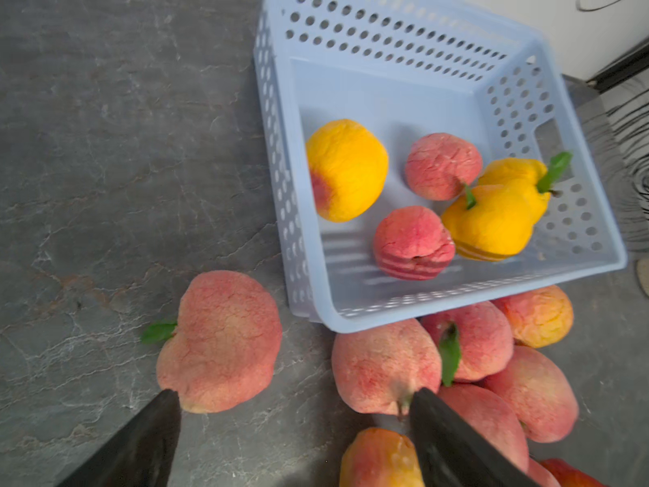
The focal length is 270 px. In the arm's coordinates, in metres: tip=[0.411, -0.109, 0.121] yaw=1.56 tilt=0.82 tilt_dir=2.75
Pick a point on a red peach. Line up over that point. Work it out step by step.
Red peach: at (219, 354)
Spot straight below the gripper: (254, 375)
Gap right in the picture ≈ -0.019 m
Gap up in the picture ≈ 0.011 m
Picture right, in the arm's axes = (cos(yaw), sin(yaw)) = (cos(1.56), sin(1.56)) = (0.011, 1.000)
Picture up, in the arm's axes = (-sin(yaw), cos(yaw)) = (-1.000, 0.011)
Move = gap right × picture right + gap up × picture up = -0.019 × (0.011, 1.000) + 0.011 × (-1.000, 0.011) = (-0.011, -0.019) m
Goal = tip + move = (0.411, -0.109) + (-0.011, -0.019) = (0.400, -0.128) m
Length of the move = √((-0.011)² + (-0.019)²) = 0.022 m
Already lined up (within 0.02 m)? 0.022 ≥ 0.02, so no
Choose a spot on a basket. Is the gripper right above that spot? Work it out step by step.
Basket: at (416, 68)
Spot straight below the gripper: (254, 375)
Gap right in the picture ≈ 0.187 m
Gap up in the picture ≈ 0.294 m
Picture right, in the arm's axes = (cos(yaw), sin(yaw)) = (cos(1.56), sin(1.56)) = (0.011, 1.000)
Picture up, in the arm's axes = (-sin(yaw), cos(yaw)) = (-1.000, 0.011)
Move = gap right × picture right + gap up × picture up = 0.187 × (0.011, 1.000) + 0.294 × (-1.000, 0.011) = (-0.292, 0.190) m
Goal = tip + move = (0.411, -0.109) + (-0.292, 0.190) = (0.119, 0.081) m
Length of the move = √((-0.292)² + 0.190²) = 0.348 m
Lined up (within 0.02 m)? 0.348 ≥ 0.02, so no
